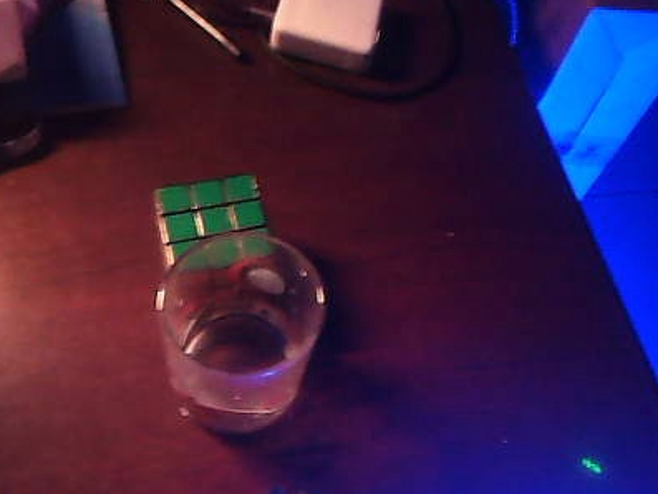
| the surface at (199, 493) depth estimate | 41.2 centimetres |
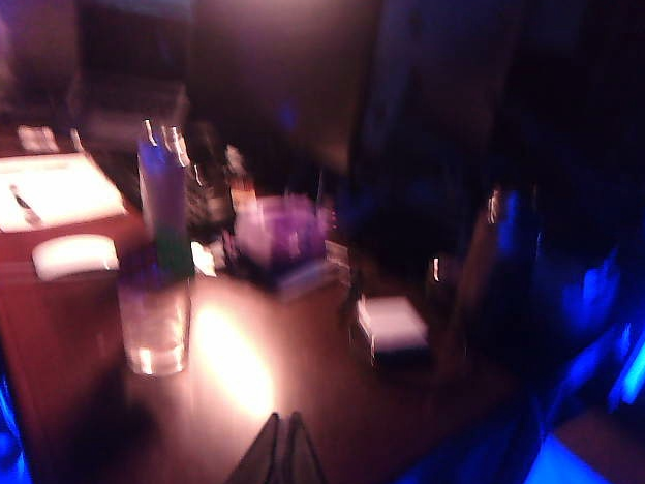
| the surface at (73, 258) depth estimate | 71.0 centimetres |
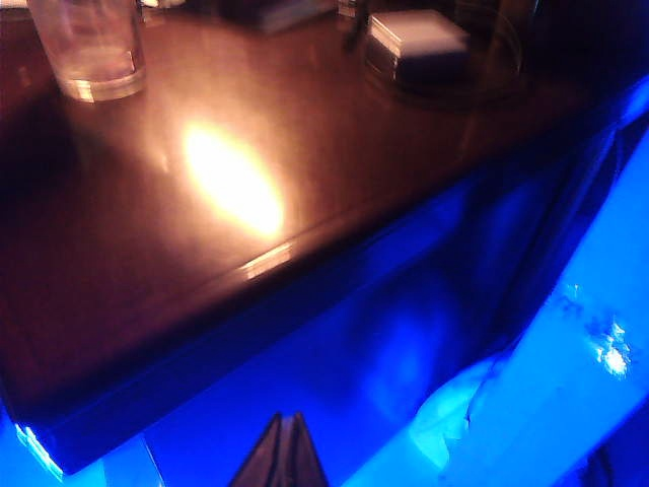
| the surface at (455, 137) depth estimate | 36.1 centimetres |
